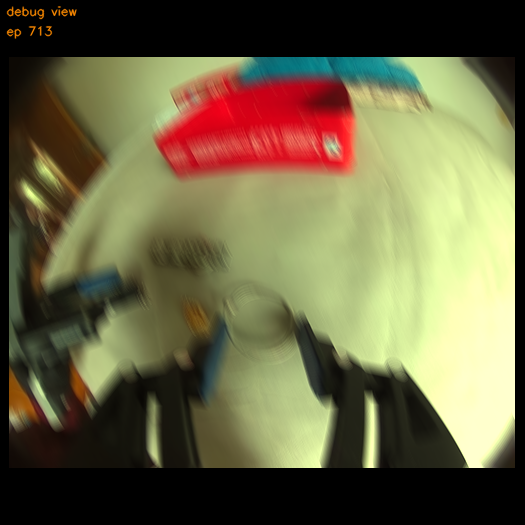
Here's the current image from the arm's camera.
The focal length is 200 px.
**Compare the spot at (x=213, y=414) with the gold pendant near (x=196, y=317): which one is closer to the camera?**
The spot at (x=213, y=414)

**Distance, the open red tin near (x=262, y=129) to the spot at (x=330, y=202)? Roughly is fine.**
Around 10 cm

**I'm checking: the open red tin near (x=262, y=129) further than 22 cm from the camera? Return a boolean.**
False

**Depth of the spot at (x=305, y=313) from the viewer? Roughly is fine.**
Around 13 cm

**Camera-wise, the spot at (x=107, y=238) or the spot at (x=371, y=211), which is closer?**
The spot at (x=371, y=211)

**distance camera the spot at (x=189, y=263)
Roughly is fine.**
Around 16 cm

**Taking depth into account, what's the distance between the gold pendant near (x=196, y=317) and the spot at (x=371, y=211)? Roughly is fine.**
Around 17 cm

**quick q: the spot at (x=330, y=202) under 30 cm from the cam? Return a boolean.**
True

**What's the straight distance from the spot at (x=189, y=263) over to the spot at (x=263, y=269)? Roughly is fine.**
Around 7 cm

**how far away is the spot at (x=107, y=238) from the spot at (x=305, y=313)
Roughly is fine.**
Around 31 cm

